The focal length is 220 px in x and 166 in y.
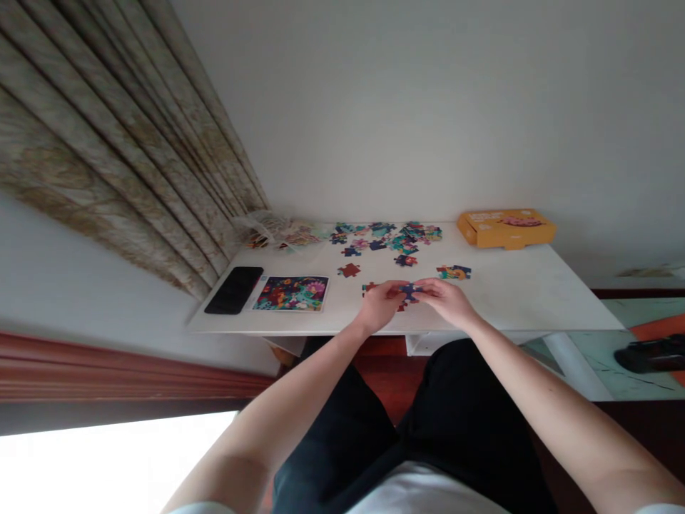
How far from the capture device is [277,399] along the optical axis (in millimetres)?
292

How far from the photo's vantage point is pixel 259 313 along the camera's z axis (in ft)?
1.702

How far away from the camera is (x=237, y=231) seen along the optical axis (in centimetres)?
68.8

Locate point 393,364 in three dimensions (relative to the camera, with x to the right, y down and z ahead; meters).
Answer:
(0.239, 0.659, 0.994)

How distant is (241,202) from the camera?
65.8 cm

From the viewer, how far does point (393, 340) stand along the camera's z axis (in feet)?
3.631

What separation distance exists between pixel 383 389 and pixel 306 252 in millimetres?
851

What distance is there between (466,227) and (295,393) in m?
0.629

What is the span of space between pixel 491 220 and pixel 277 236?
2.007 ft

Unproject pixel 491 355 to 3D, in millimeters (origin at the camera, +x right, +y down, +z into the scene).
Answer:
(231, 203, 313)

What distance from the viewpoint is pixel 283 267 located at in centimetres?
62.2

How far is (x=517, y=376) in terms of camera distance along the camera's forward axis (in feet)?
0.895

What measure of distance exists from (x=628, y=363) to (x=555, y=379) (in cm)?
58.4

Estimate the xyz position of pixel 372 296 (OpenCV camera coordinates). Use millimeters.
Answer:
(56, 95, 392)

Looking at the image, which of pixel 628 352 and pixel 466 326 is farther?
pixel 628 352

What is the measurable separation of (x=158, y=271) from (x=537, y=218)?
0.934 m

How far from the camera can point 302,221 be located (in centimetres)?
72.1

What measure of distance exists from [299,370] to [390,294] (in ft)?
0.727

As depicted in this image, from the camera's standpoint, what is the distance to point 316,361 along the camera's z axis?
320 millimetres
